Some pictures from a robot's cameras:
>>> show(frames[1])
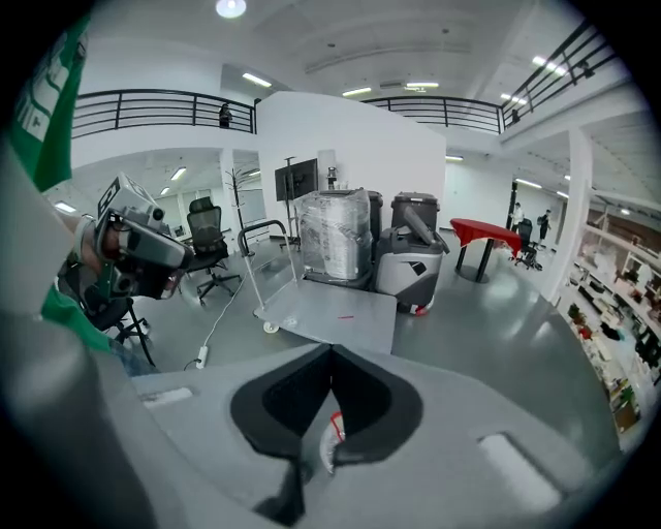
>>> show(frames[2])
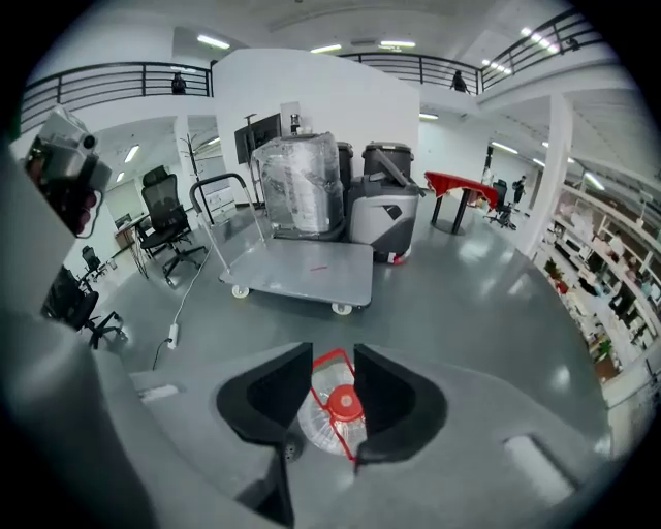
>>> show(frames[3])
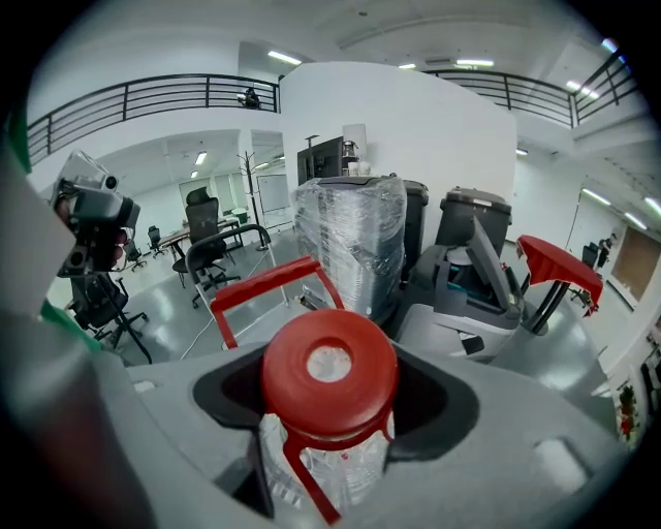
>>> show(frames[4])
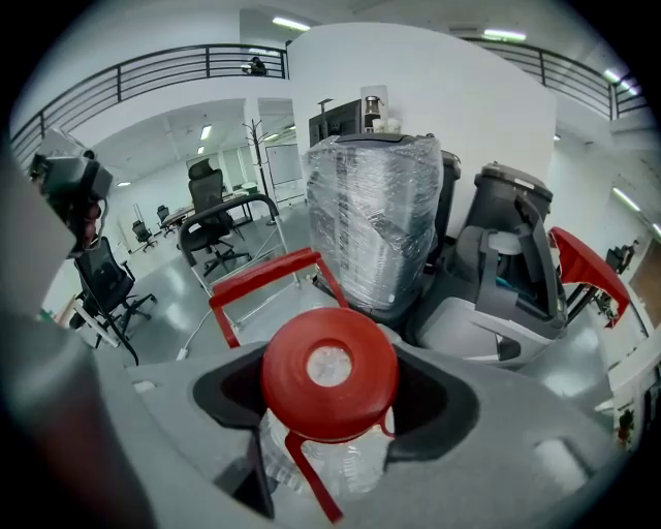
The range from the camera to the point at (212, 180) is 4.2 feet.
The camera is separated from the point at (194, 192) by 4.3 feet.
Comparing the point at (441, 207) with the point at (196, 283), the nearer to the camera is the point at (441, 207).
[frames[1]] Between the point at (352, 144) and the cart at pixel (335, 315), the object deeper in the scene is the point at (352, 144).
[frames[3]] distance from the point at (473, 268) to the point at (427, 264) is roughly 0.8 feet
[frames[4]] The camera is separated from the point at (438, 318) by 1.9 feet.
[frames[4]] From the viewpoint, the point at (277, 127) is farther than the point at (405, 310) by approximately 12.4 feet.
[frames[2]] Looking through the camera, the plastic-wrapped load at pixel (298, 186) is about 3.9 feet away.
